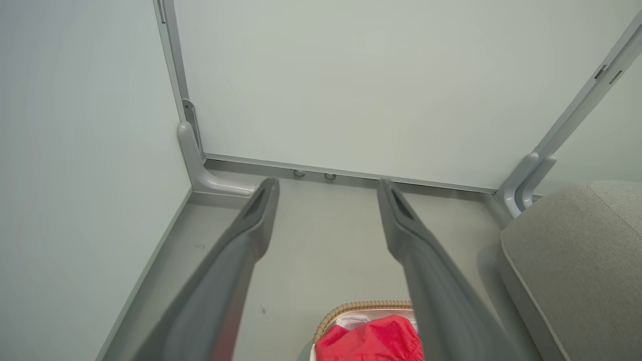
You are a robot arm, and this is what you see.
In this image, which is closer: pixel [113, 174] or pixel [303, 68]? Pixel [113, 174]
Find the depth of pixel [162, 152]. 44.0 cm
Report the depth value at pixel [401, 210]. 9.0 cm
